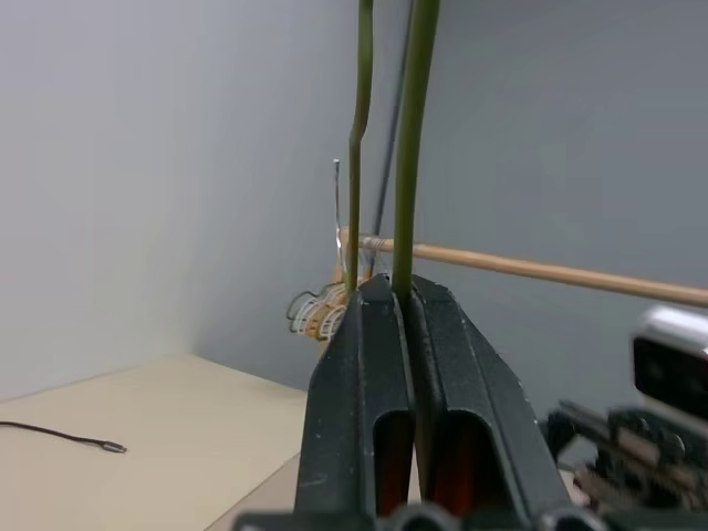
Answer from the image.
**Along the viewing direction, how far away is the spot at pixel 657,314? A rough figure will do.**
Estimated at 21 cm.

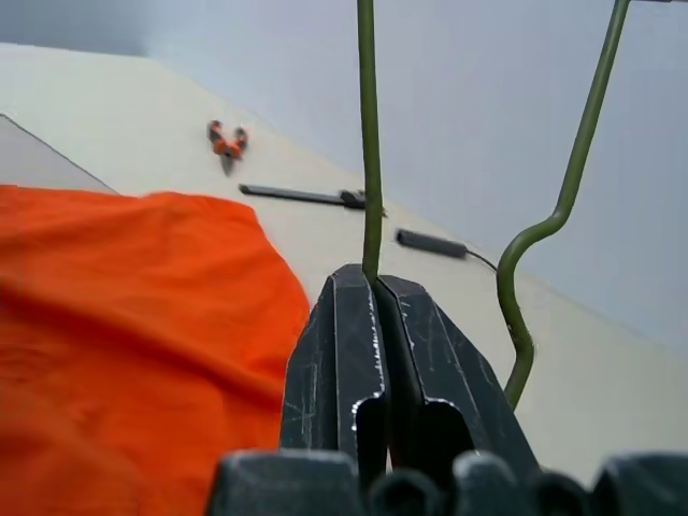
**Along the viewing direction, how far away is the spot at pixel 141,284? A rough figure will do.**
Estimated at 31 cm.

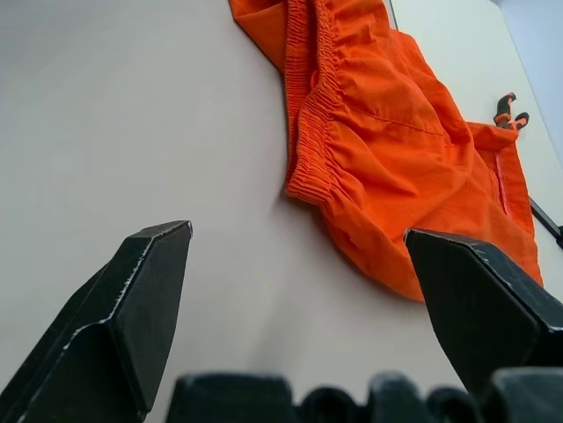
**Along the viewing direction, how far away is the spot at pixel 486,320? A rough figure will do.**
Estimated at 7 cm.

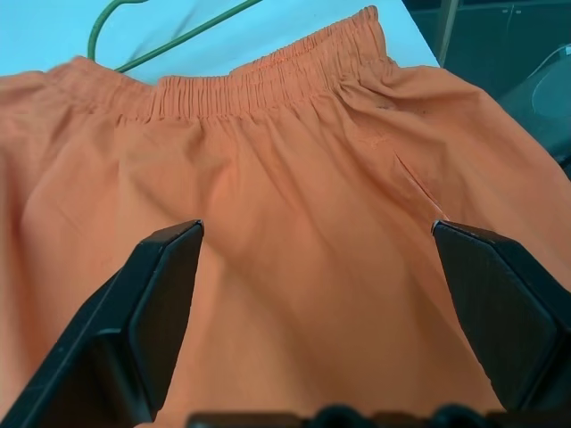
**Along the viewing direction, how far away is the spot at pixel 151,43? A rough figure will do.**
Estimated at 29 cm.

